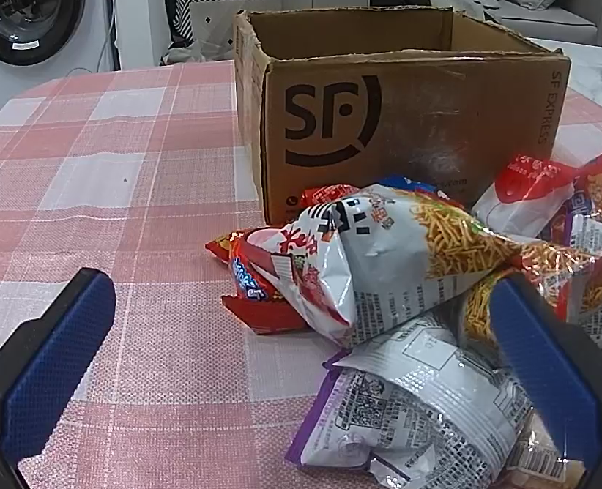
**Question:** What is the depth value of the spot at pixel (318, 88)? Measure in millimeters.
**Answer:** 233 mm.

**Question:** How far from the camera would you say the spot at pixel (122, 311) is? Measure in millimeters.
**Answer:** 236 mm.

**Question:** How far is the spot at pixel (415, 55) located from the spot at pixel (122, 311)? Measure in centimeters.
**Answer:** 22 cm.

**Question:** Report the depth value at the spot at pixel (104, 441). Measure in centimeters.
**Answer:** 18 cm.

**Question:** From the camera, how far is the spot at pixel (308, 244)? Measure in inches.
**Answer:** 7 in.

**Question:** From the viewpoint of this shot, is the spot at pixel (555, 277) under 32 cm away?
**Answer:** Yes.

